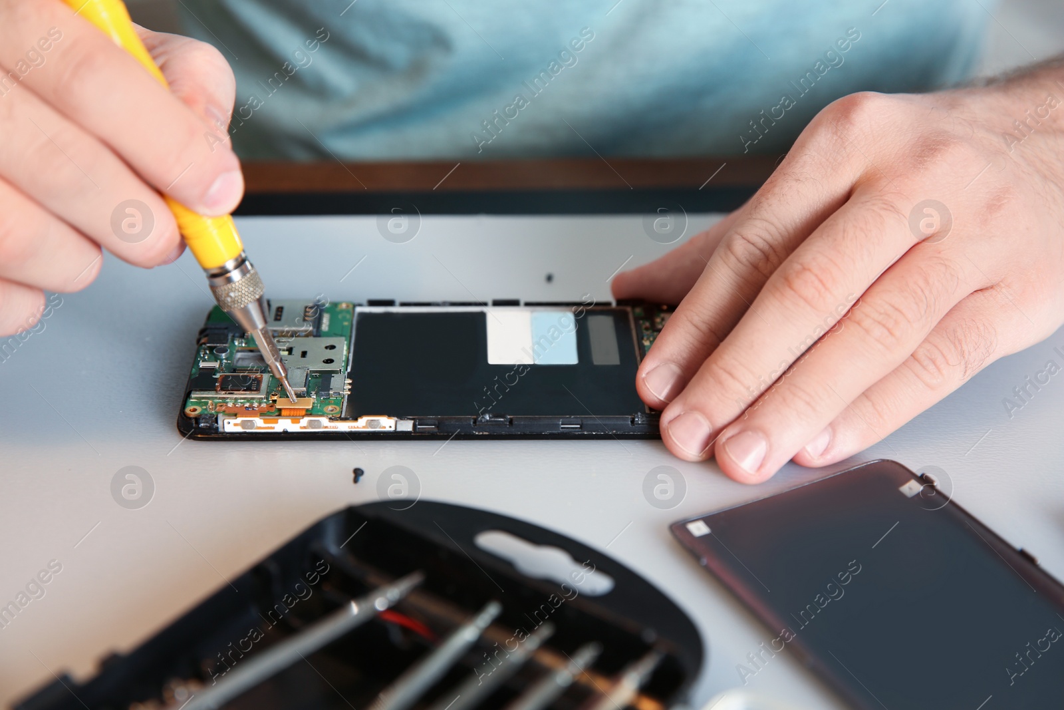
Along the camera's viewing axis, the green circuit board located at <250, 374> is 29.7 centimeters out.
Along the camera's viewing axis, the metal tool shaft located at <248, 310> is 26.9 centimeters out.
Along the camera's viewing axis, the point at <703, 496> is 28.2 centimeters out.
Along the camera's viewing axis, the point at <171, 499> is 27.4 centimeters out.
Along the camera's viewing axis, the point at <959, 355> is 30.1 centimeters out.
